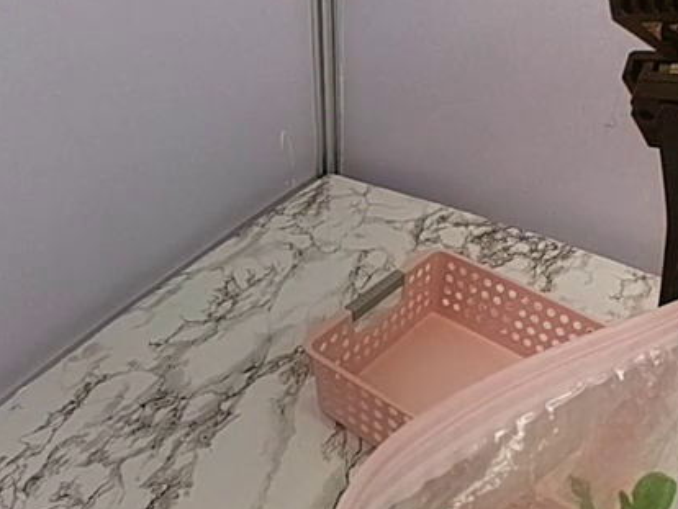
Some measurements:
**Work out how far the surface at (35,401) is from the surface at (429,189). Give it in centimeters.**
64.7

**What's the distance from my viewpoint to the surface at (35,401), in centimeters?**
50.7

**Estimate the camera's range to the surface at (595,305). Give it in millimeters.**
636

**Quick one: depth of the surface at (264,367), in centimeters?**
55.4

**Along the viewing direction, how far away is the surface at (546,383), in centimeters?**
12.3

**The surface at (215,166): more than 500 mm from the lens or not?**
yep

